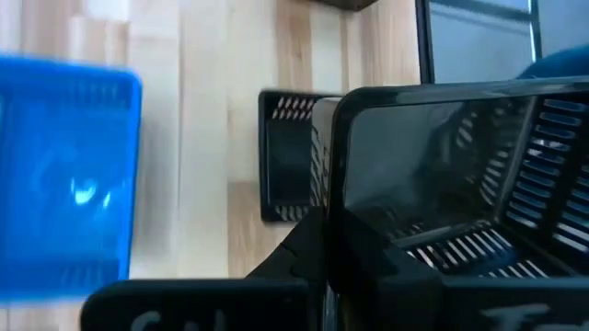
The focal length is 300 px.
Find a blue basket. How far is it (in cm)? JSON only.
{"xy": [70, 105], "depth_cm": 24.1}
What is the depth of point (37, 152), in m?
0.238
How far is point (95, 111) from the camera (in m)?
0.252
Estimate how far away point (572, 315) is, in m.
0.036
